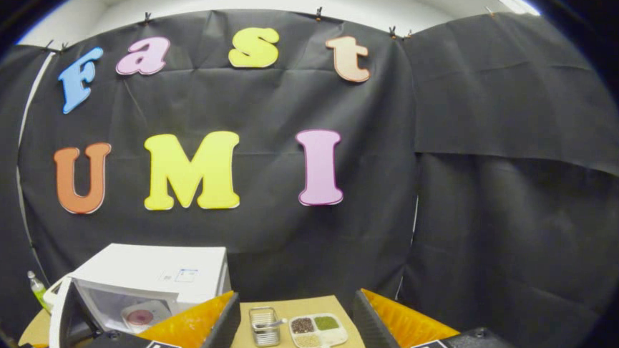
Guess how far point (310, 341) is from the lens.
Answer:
45.9 cm.
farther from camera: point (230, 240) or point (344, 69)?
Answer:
Point (344, 69).
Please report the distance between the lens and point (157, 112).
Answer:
67.4 cm.
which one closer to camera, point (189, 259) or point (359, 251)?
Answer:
Point (189, 259).
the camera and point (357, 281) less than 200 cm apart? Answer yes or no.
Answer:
Yes.
